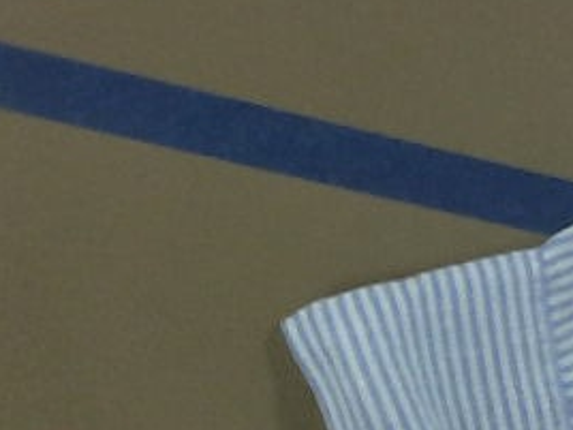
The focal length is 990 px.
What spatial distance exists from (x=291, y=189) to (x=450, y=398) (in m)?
0.04

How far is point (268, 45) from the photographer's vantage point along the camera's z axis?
0.16 metres

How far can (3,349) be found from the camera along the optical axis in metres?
0.16

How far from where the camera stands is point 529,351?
0.16 metres

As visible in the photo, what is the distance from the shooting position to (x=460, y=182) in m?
0.16

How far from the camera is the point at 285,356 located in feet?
0.52

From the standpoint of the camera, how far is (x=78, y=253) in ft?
0.52

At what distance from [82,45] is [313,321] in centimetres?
5.6

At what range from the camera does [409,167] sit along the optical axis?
0.16 meters

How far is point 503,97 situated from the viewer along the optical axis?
0.16 meters

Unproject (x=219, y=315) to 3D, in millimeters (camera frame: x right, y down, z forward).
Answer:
(-10, 16, 158)

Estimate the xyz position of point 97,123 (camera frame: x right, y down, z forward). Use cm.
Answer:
(-2.9, -1.4, 16.0)

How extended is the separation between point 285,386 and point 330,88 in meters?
0.05

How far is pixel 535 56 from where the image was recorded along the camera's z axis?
164mm

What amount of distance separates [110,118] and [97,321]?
0.03m

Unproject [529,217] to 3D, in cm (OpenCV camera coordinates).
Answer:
(4.0, 0.0, 16.2)

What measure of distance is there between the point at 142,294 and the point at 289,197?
1.08 inches
